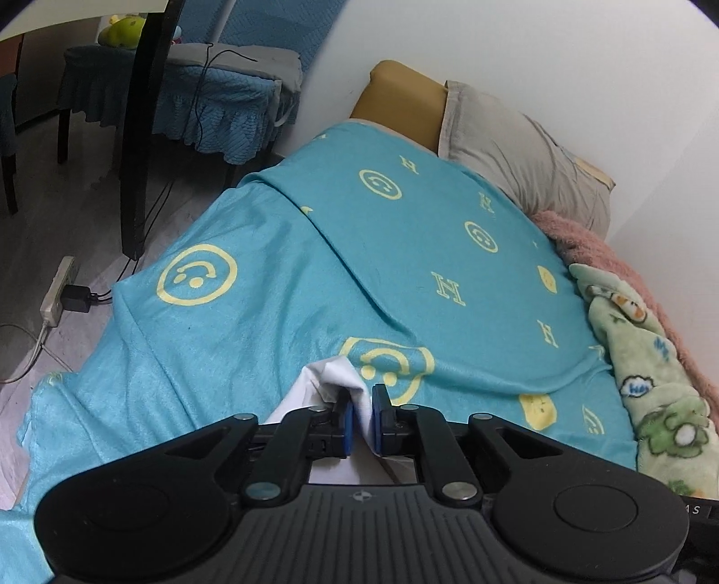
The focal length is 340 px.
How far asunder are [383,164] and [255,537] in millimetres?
617

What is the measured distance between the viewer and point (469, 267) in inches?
18.17

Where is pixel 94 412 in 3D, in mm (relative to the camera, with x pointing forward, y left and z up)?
(147, 163, -61)

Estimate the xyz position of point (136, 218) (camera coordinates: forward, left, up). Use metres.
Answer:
(0.593, 0.503, 0.208)

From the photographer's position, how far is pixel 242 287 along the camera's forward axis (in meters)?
0.256

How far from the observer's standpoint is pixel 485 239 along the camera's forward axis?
1.853 feet

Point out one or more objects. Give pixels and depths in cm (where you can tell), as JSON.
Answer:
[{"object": "white garment", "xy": [333, 378]}, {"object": "green fleece blanket", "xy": [647, 360], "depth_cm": 49.3}, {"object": "blue-covered chair", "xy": [216, 112], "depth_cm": 64.8}, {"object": "pink throw", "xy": [593, 238], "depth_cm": 74.0}, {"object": "dark table leg", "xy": [139, 135], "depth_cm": 45.9}, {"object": "teal blanket", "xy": [405, 270], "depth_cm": 37.6}]

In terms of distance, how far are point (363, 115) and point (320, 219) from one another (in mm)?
691

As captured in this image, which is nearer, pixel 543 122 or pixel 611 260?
pixel 611 260

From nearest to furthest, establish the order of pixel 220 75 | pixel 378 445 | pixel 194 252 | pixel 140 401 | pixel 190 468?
pixel 190 468 < pixel 378 445 < pixel 140 401 < pixel 194 252 < pixel 220 75

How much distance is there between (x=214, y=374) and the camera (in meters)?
0.198

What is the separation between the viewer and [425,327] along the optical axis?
0.321 meters

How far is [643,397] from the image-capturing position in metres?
0.450

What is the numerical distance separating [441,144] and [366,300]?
28.07 inches

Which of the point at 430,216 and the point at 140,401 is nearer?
the point at 140,401

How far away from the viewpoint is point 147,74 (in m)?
0.364

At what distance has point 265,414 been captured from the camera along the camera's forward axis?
192 millimetres

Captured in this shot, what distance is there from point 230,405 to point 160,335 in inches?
2.86
